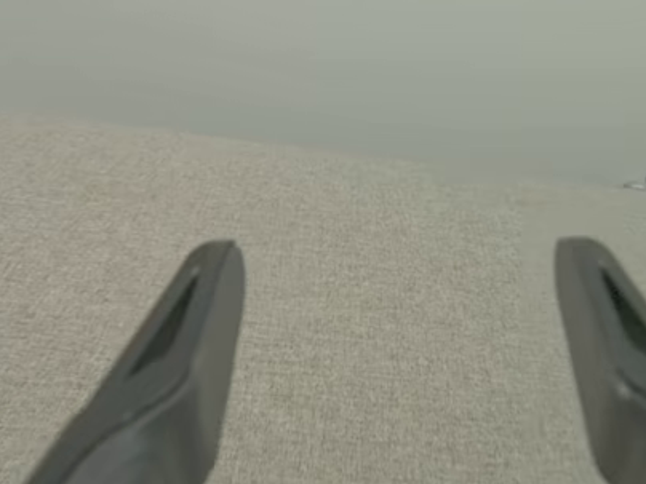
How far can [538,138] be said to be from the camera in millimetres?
742

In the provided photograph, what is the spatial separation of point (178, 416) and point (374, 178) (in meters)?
0.349

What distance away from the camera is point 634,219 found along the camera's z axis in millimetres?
404

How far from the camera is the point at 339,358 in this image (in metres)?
0.287

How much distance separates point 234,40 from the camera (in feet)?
2.354

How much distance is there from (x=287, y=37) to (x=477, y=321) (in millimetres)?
464

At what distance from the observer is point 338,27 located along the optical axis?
70.1cm

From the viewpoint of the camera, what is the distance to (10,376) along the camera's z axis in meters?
0.271

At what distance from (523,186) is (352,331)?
174mm

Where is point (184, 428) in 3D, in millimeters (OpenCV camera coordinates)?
(-14, 19, 82)

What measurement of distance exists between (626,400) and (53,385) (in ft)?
0.744

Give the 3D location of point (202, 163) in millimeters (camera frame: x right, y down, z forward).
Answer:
(-62, -42, 424)

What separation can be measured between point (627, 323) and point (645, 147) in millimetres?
720

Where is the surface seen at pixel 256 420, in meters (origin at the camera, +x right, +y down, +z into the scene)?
(-0.020, 0.057, 0.259)

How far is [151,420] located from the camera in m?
0.079

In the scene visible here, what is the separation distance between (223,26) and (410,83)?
17.7 centimetres

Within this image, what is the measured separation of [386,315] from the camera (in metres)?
0.311

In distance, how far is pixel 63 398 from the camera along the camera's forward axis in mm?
263
